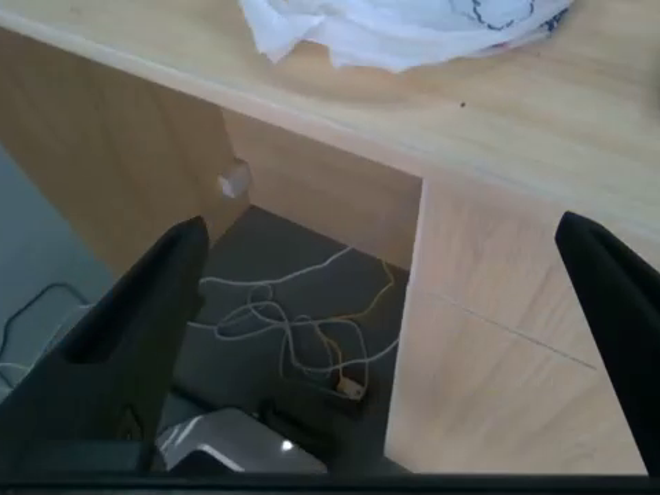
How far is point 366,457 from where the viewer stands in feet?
3.45

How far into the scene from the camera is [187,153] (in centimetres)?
116.4

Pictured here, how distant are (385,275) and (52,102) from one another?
2.813 ft

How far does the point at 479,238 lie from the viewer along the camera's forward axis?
11.53 inches

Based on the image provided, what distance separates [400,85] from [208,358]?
108.5cm

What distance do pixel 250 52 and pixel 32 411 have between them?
31.8cm

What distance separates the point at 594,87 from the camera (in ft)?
0.93

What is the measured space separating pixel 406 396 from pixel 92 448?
1.978 ft

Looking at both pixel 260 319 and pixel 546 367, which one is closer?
pixel 546 367

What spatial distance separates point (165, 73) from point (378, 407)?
954 millimetres

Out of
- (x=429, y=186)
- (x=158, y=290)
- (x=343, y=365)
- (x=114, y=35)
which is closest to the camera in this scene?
(x=158, y=290)

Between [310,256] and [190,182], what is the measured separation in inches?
15.31

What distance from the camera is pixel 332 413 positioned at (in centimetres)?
111.0

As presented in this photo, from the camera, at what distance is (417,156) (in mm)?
266

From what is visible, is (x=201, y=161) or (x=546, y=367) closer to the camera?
(x=546, y=367)

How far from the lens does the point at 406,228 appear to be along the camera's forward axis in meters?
1.13

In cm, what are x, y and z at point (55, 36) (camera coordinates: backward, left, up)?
(-38.1, 22.3, 17.3)

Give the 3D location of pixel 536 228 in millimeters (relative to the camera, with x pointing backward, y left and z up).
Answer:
(-259, -121, 11)

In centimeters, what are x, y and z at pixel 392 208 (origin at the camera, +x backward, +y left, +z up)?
(-110.5, -15.5, 9.5)

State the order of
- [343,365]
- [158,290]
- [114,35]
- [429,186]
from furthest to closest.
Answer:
[343,365] > [114,35] > [429,186] > [158,290]

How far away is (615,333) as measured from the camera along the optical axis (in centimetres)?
9.3

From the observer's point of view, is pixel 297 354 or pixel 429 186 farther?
pixel 297 354

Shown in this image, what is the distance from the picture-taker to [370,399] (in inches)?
43.80
